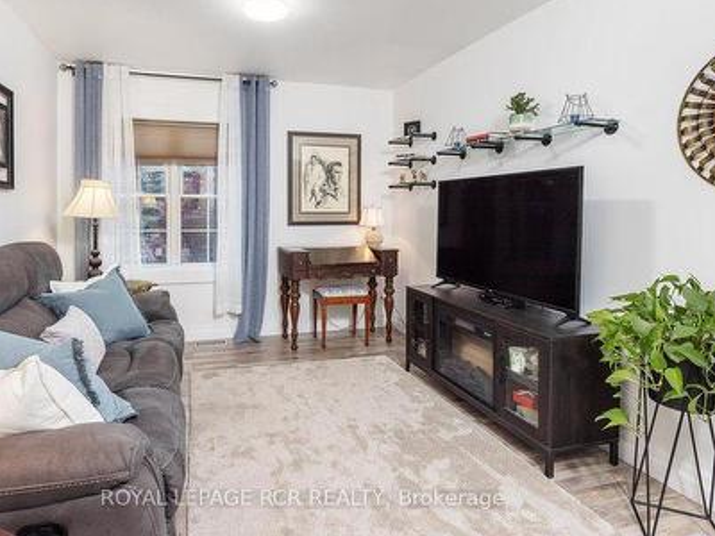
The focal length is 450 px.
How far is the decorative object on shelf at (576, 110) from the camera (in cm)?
244.2
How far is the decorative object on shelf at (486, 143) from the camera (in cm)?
298.2
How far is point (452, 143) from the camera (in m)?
3.441
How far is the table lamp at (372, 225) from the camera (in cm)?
422.3
